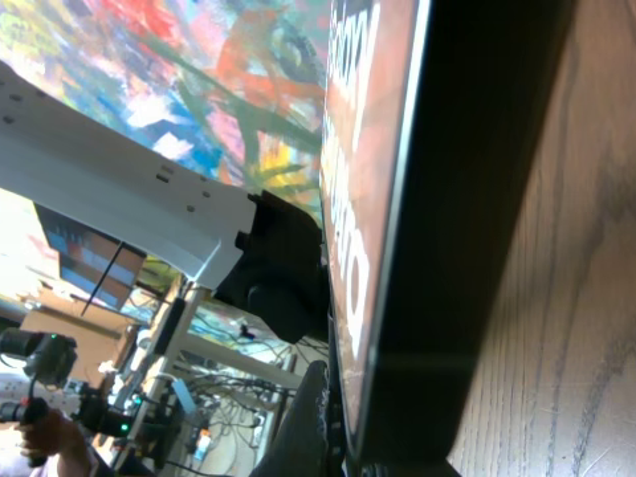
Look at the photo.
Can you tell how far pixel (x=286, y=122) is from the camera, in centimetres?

105.4 centimetres.

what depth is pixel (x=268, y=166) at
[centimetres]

123.2 centimetres.

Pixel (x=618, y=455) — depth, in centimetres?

19.2 centimetres.

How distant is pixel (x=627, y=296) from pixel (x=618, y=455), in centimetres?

7.9 centimetres.

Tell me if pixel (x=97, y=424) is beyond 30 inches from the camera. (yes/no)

Yes.

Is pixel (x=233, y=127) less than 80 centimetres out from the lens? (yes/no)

No.

